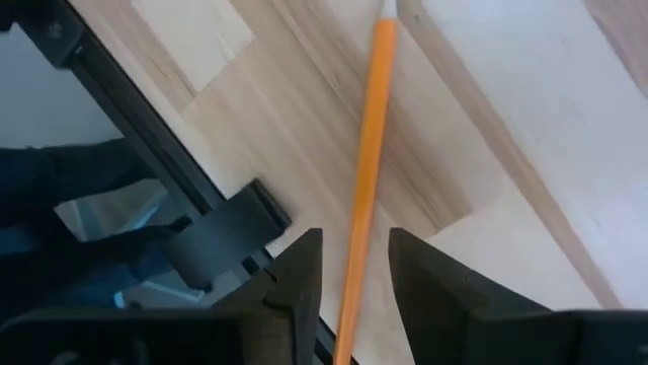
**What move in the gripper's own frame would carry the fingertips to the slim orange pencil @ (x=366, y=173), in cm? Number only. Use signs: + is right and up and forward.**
(0.5, 1.6, 2.2)

